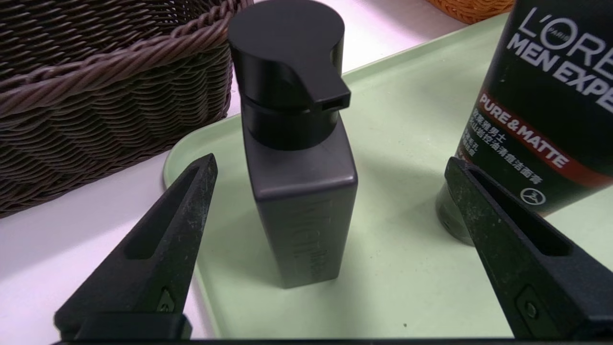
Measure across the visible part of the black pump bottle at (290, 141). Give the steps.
Actual span ≈ 3.3 cm
Edge pixels: (244, 148), (346, 134)
Span in the image = √((346 - 244)² + (148 - 134)²) = 103 px
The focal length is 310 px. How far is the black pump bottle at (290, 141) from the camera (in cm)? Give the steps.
Distance = focal length · actual span / span in the image = 310 · 3.3 / 103 = 9.9 cm
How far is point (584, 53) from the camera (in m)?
0.098
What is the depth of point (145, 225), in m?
0.083
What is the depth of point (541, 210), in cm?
13.7
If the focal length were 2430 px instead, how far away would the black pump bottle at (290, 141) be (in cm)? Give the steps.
Distance = focal length · actual span / span in the image = 2430 · 3.3 / 103 = 77.9 cm
